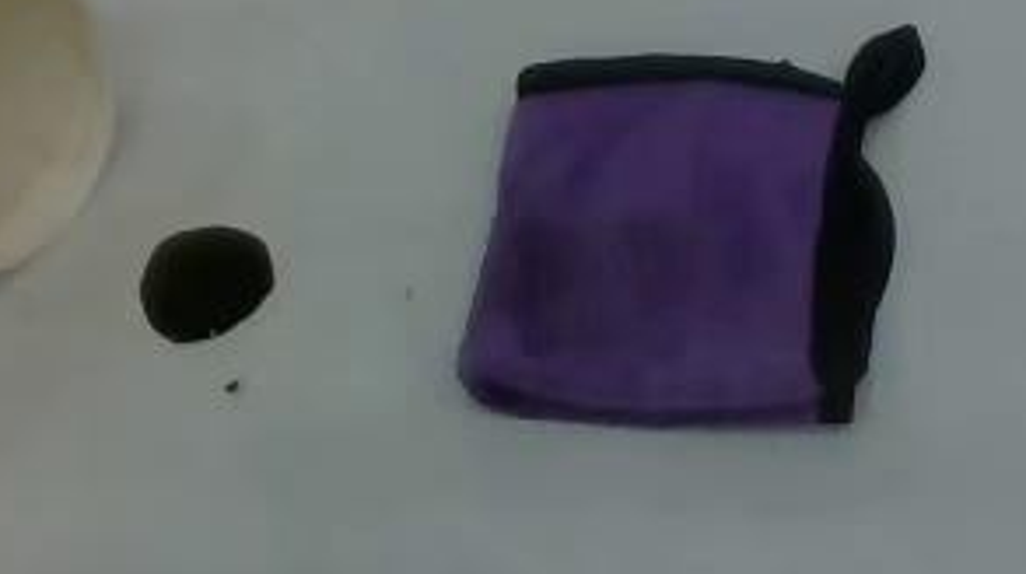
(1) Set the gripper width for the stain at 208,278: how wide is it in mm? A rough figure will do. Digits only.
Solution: 37
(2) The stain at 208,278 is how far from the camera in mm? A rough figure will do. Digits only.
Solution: 612
